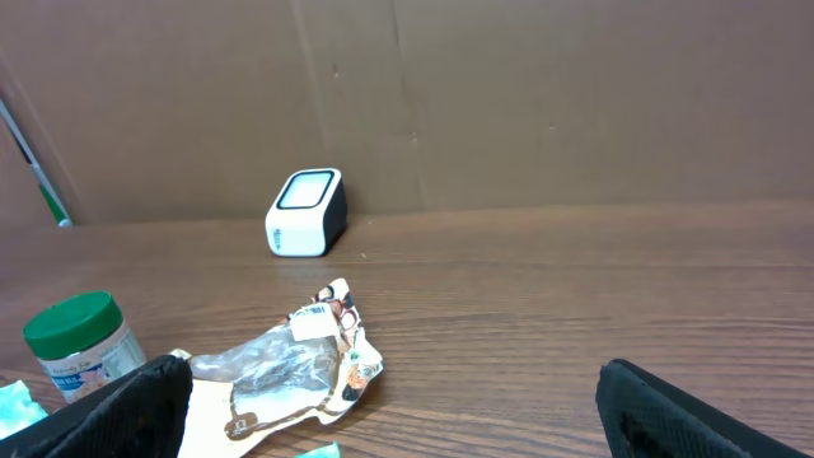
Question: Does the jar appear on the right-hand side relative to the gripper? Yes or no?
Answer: No.

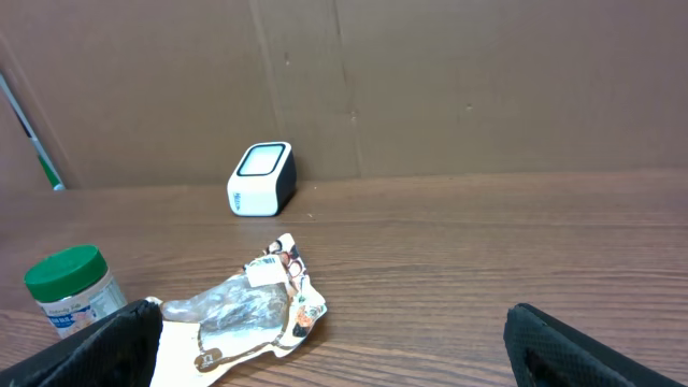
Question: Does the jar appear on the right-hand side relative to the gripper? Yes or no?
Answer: No.

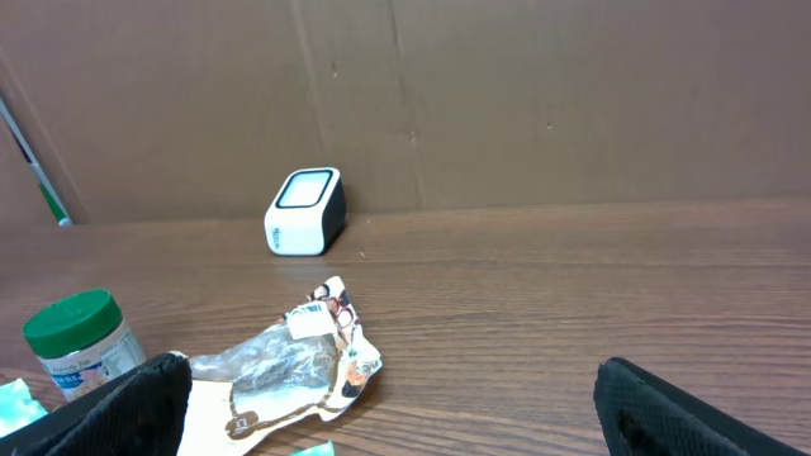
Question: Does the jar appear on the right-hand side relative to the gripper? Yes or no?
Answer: No.

